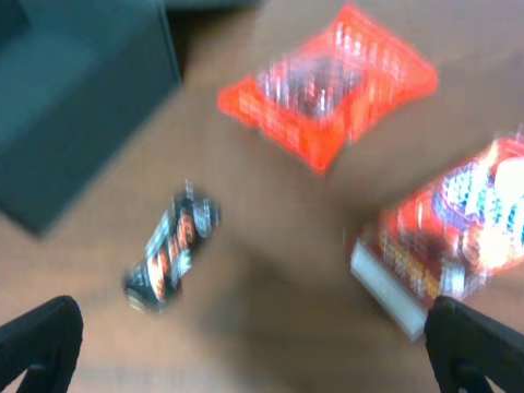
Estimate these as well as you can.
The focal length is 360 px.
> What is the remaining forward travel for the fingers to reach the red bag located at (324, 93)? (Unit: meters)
0.213 m
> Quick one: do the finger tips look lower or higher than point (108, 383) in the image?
higher
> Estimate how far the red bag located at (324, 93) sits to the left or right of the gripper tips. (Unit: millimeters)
55 mm to the right
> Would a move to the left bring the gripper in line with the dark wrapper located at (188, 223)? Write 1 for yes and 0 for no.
1
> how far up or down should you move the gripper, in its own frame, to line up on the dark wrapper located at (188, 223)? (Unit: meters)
0.042 m down
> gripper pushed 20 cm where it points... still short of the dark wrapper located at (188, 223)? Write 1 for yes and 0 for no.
0
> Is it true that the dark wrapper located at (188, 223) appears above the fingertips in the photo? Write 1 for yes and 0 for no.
1
